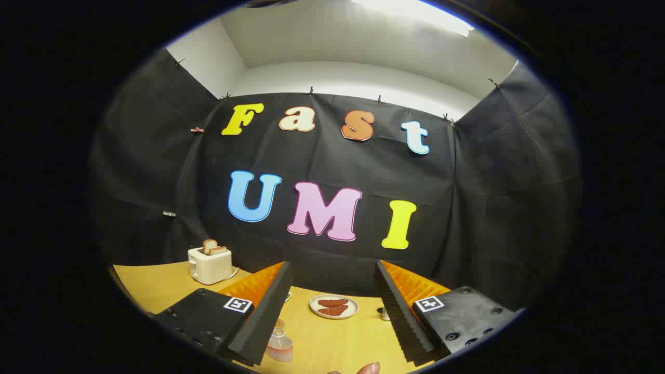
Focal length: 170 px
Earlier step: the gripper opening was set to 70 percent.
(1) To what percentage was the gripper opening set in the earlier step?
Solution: The gripper opening was set to 70 percent.
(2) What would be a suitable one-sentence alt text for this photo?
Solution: A fisheye view past two gripper fingers shows a wooden table with kitchen items in front of a black curtain bearing colorful letters.
(3) Estimate the distance from the camera to the surface at x=269, y=84. (in cm)
Solution: Depth: 116.9cm.
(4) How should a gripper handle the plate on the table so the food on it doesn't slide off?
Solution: Keep it level
(5) Judging from the image, how far is the surface at x=310, y=190 from the toaster at x=210, y=264 (cm)?
Solution: Close to 63.5cm.
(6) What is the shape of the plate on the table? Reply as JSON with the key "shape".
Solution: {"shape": "round"}
(7) 40cm — is the surface at x=430, y=238 closer than that to the camera?
Solution: nope
(8) The toaster at x=210, y=264 vs the surface at x=443, y=142: is the first one farther from the camera?
Solution: nope
